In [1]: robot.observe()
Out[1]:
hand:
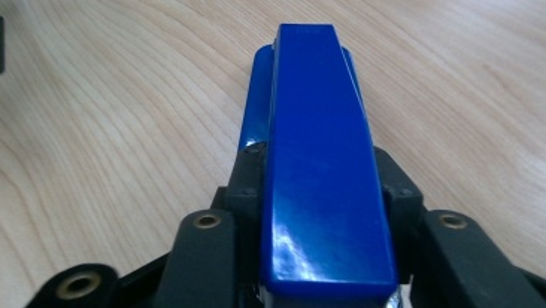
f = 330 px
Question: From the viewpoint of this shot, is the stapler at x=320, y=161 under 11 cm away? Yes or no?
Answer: Yes.

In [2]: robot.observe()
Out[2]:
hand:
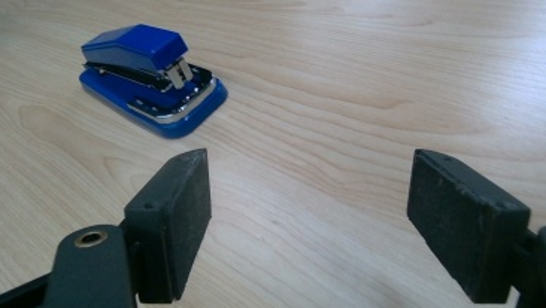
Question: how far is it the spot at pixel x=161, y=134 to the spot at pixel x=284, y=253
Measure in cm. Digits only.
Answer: 11.9

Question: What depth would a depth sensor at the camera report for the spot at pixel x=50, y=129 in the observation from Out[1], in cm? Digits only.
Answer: 15.2

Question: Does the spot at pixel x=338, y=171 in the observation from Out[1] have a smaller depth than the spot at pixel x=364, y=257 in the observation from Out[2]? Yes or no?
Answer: Yes.

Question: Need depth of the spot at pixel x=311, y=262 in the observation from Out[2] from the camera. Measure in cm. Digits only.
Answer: 14.6

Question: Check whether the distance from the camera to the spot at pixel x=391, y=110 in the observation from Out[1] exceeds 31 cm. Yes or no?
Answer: No.

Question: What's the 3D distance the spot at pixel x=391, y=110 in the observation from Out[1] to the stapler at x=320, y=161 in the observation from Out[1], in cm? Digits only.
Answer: 9.8

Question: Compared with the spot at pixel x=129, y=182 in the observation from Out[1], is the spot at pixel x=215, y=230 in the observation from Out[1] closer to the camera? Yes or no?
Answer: Yes.

